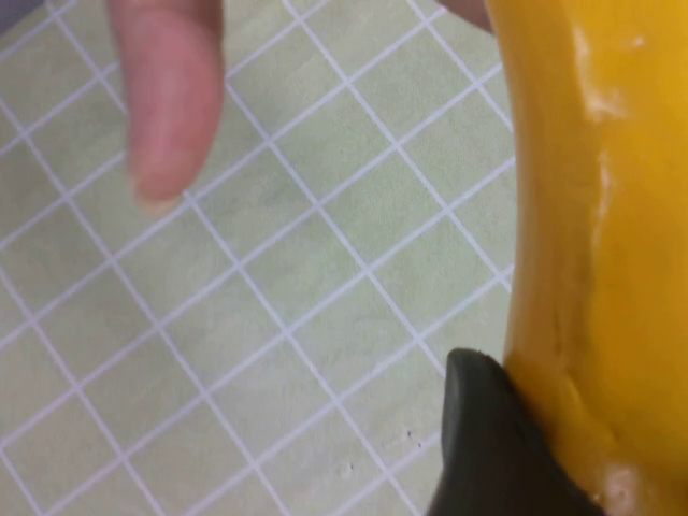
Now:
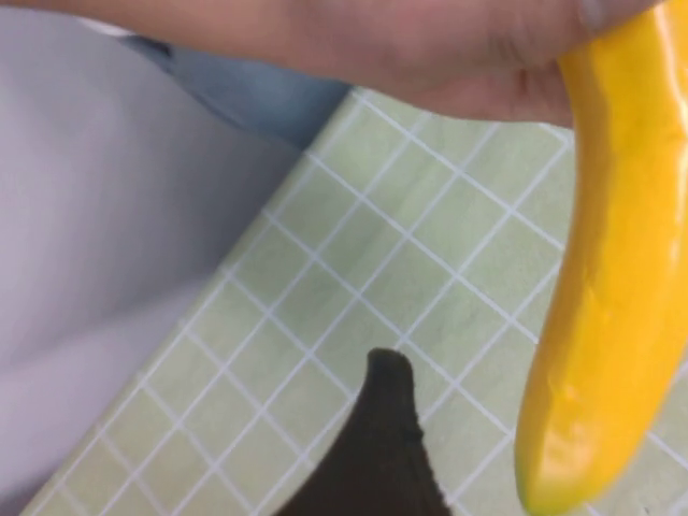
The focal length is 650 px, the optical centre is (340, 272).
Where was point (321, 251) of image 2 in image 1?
[112, 71]
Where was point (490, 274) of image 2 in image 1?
[308, 150]
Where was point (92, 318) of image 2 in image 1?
out of view
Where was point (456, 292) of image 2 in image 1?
[264, 161]
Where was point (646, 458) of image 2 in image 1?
[417, 375]
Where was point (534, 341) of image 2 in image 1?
[337, 234]
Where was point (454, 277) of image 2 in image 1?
[266, 143]
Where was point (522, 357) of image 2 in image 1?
[320, 249]
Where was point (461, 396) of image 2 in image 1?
[243, 278]
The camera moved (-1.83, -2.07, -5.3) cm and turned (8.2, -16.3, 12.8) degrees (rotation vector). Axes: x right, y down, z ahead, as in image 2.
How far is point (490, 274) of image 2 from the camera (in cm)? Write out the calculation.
In image 1: (308, 150)
Lens distortion: small
Without the rotation = (308, 150) rotated by (-8.2, 16.3, -12.8) degrees = (477, 232)
Disparity in y = 232 − 274 = -42 px
Pixels from centre = 232 − 272 = -40 px
Depth = (focal length × move down − pixels from centre × move ahead) ÷ disparity = (650 × (-2.07) − (-40) × (-5.3)) ÷ (-42) = (-1345.5 − 212) ÷ (-42) = -1557.5 ÷ (-42) = 37.1 cm
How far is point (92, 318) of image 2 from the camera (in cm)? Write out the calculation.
In image 1: out of view, so can't triangulate
Depth by eye ≈ 73.3 cm
